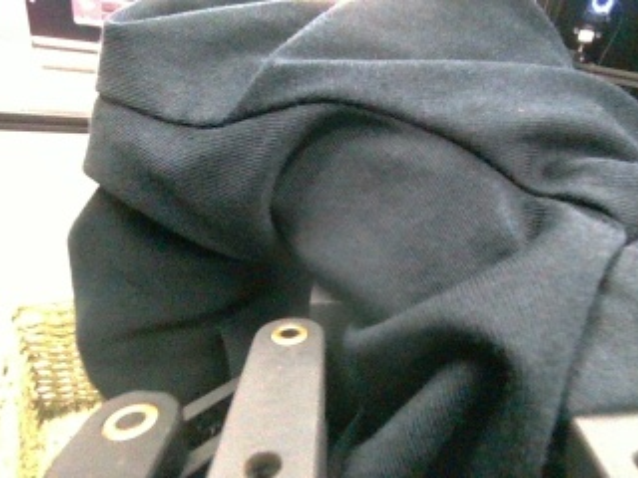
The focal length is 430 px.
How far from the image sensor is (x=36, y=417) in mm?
352

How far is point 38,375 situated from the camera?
0.354 metres

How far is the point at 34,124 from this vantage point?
83.0 centimetres

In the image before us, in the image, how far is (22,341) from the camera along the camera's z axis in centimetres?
33.5

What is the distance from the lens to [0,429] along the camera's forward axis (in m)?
0.262

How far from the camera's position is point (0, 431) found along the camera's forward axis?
262mm

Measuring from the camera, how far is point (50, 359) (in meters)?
0.354

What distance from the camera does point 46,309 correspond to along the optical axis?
13.36 inches
